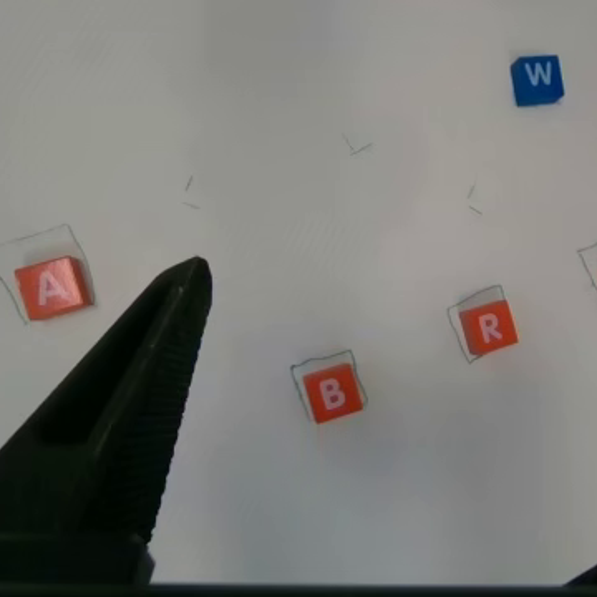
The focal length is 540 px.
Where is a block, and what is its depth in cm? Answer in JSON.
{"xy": [53, 291], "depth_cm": 29.6}
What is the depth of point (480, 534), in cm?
35.2
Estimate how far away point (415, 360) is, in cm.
35.1
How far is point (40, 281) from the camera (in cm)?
29.5
